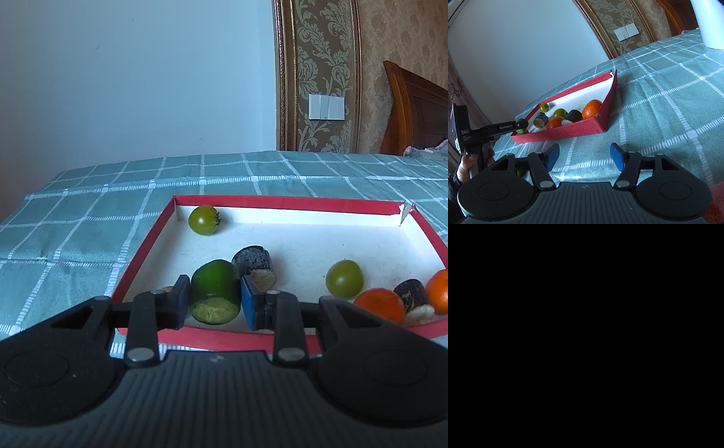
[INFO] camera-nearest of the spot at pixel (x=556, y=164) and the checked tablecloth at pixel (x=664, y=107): checked tablecloth at pixel (x=664, y=107)
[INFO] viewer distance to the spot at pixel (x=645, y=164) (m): 0.083
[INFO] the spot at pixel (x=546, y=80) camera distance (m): 0.949
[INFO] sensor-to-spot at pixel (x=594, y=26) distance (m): 0.727
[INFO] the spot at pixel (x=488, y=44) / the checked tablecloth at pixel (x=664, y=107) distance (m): 1.266
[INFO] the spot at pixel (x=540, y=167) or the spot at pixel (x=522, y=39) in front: spot at pixel (x=540, y=167)
